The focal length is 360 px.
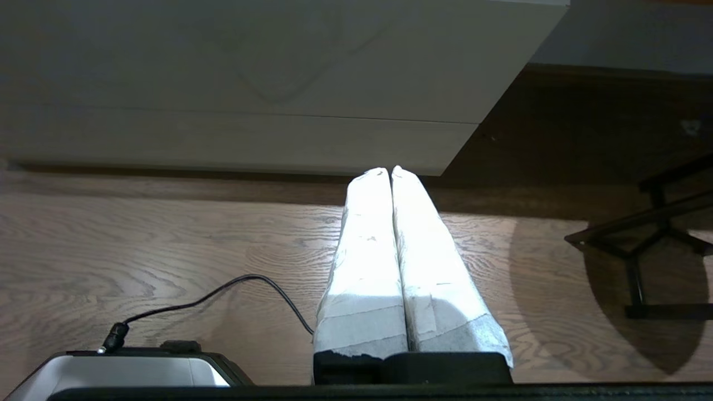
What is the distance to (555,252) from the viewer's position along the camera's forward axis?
0.883 metres

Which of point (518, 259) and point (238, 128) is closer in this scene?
point (238, 128)

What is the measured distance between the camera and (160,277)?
834 millimetres

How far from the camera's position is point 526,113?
99.1 cm

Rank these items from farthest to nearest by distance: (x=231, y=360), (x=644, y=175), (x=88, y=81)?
(x=644, y=175)
(x=231, y=360)
(x=88, y=81)

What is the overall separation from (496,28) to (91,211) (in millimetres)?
967

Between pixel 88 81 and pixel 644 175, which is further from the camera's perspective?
pixel 644 175

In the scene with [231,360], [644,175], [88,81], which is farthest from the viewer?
[644,175]

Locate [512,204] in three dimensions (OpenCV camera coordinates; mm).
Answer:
(395, 2, 913)

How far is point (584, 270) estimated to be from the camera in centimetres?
87.2

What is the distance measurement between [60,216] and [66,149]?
223 mm

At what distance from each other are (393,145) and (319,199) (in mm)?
289

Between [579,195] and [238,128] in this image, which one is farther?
[579,195]

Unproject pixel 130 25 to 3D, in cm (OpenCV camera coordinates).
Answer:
(-26.1, -20.5, 40.4)

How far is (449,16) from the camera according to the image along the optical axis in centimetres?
38.3

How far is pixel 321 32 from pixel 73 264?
832 mm

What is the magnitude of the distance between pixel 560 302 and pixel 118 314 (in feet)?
3.377

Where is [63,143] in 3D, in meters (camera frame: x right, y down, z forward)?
(-0.594, -0.121, 0.711)

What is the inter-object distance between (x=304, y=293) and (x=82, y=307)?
1.660 ft

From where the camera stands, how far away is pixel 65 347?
0.779m

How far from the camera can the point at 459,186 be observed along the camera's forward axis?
36.27 inches

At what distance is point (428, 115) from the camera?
1.887 feet

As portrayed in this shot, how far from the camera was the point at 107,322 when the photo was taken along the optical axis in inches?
31.45
